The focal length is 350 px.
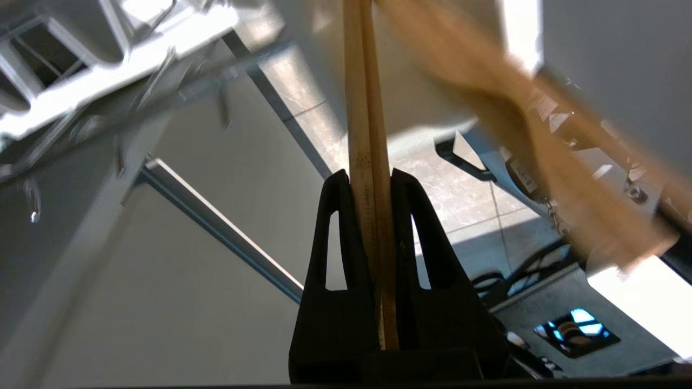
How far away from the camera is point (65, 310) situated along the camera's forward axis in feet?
0.83

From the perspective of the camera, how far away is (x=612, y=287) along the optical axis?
0.30m

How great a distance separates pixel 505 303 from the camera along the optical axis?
0.36 metres

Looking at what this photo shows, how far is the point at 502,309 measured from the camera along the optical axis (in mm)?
359

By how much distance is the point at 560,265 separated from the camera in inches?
12.69

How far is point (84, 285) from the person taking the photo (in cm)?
26.9

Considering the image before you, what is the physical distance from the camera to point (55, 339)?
0.24 m
